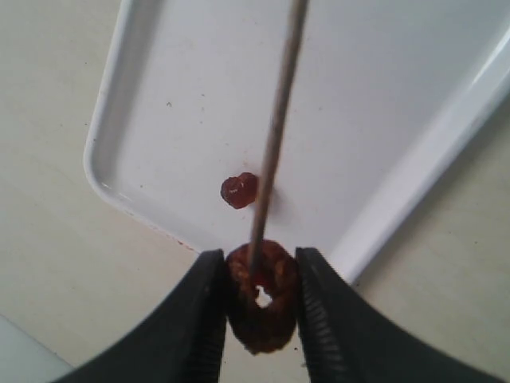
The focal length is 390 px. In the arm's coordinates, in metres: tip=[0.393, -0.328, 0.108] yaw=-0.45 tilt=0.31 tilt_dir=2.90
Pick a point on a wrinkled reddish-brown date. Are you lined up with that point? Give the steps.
Wrinkled reddish-brown date: at (264, 330)
Where the gripper would land: (259, 278)
Offset right in the image ≈ 0.007 m
Offset up in the image ≈ -0.001 m
Image right, in the arm's axes = (cos(yaw), sin(yaw)) = (cos(-0.45), sin(-0.45)) = (0.900, -0.435)
Image up, in the arm's axes = (-sin(yaw), cos(yaw)) = (0.435, 0.900)
Move = offset right × image right + offset up × image up = 0.007 × (0.900, -0.435) + (-0.001) × (0.435, 0.900) = (0.006, -0.004) m
New position = tip + move = (0.393, -0.328) + (0.006, -0.004) = (0.399, -0.332) m
Distance to move = √(0.006² + (-0.004)²) = 0.007 m
Lined up (within 0.02 m)? 0.007 < 0.02, so yes
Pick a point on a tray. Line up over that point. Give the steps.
Tray: at (401, 79)
Where the gripper would land: (259, 278)
Offset right in the image ≈ 0.037 m
Offset up in the image ≈ 0.040 m
Image right, in the arm's axes = (cos(yaw), sin(yaw)) = (cos(-0.45), sin(-0.45)) = (0.900, -0.435)
Image up, in the arm's axes = (-sin(yaw), cos(yaw)) = (0.435, 0.900)
Move = offset right × image right + offset up × image up = 0.037 × (0.900, -0.435) + 0.040 × (0.435, 0.900) = (0.051, 0.020) m
New position = tip + move = (0.393, -0.328) + (0.051, 0.020) = (0.444, -0.308) m
Distance to move = √(0.051² + 0.020²) = 0.055 m
Already lined up (within 0.02 m)? 0.055 ≥ 0.02, so no
